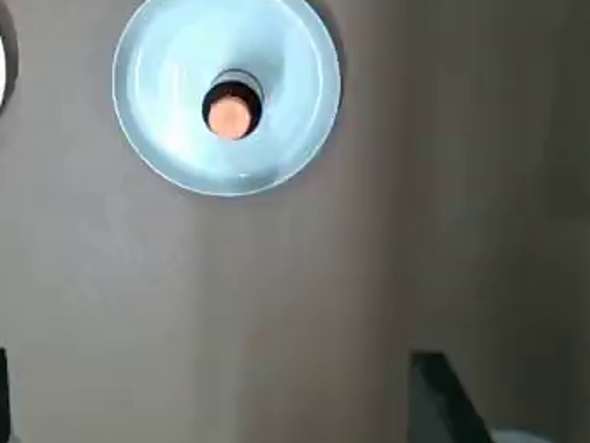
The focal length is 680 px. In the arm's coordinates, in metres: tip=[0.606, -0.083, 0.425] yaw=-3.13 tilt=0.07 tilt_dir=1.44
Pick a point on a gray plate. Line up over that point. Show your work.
Gray plate: at (288, 44)
Spot straight below the gripper: (249, 122)
Error right in the image ≈ 0.030 m
Error up in the image ≈ 0.048 m
Image right, in the arm's axes = (cos(yaw), sin(yaw)) = (cos(-3.13), sin(-3.13)) = (-1.000, -0.012)
Image up, in the arm's axes = (-sin(yaw), cos(yaw)) = (0.012, -1.000)
Move = error right * image right + error up * image up = 0.030 * (-1.000, -0.012) + 0.048 * (0.012, -1.000) = (-0.029, -0.048) m
Target = tip + move = (0.606, -0.083) + (-0.029, -0.048) = (0.577, -0.131) m
Length of the move = sqrt((-0.029)^2 + (-0.048)^2) = 0.056 m
Lined up to begin with (within 0.02 m)? 0.056 >= 0.02, so no
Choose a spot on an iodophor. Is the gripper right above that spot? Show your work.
Iodophor: at (232, 109)
Spot straight below the gripper: (249, 122)
Error right in the image ≈ -0.012 m
Error up in the image ≈ 0.009 m
Image right, in the arm's axes = (cos(yaw), sin(yaw)) = (cos(-3.13), sin(-3.13)) = (-1.000, -0.012)
Image up, in the arm's axes = (-sin(yaw), cos(yaw)) = (0.012, -1.000)
Move = error right * image right + error up * image up = -0.012 * (-1.000, -0.012) + 0.009 * (0.012, -1.000) = (0.012, -0.009) m
Target = tip + move = (0.606, -0.083) + (0.012, -0.009) = (0.618, -0.092) m
Length of the move = sqrt(0.012^2 + (-0.009)^2) = 0.015 m
Lined up (within 0.02 m)? 0.015 < 0.02, so yes
